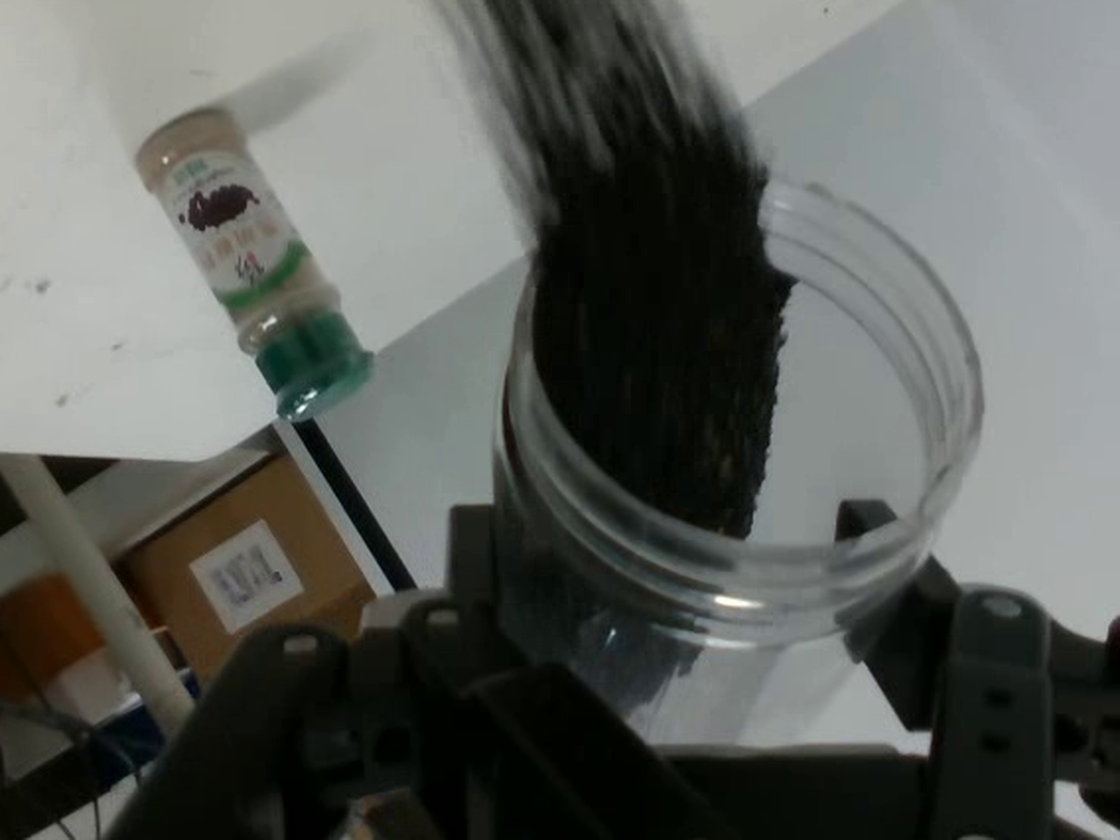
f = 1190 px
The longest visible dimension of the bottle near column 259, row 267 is 4.1 in.
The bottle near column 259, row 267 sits 15.1 in from the camera.
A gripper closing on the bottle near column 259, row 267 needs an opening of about 1.3 in.
